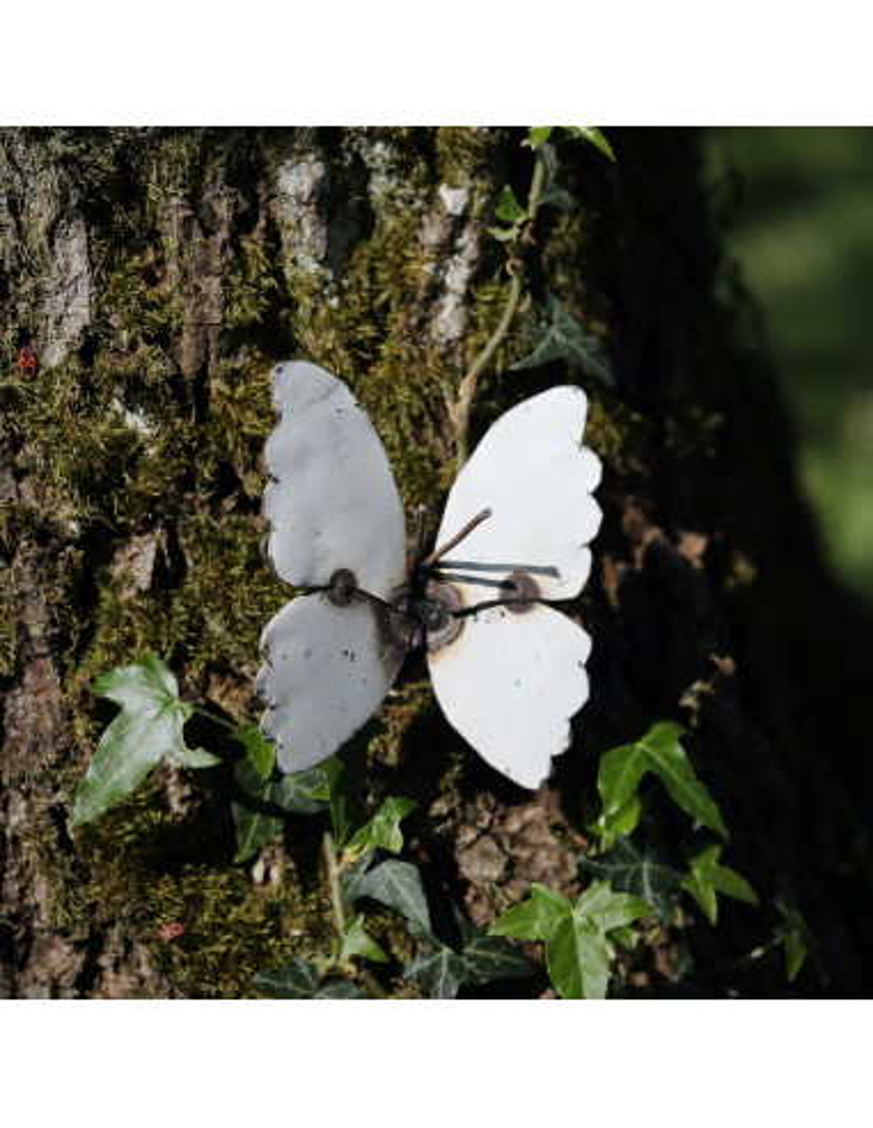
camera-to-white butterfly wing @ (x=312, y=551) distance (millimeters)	535
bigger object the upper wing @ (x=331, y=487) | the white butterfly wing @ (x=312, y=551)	white butterfly wing
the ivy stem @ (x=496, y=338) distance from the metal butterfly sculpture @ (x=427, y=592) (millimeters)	114
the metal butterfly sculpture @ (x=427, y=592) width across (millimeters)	133
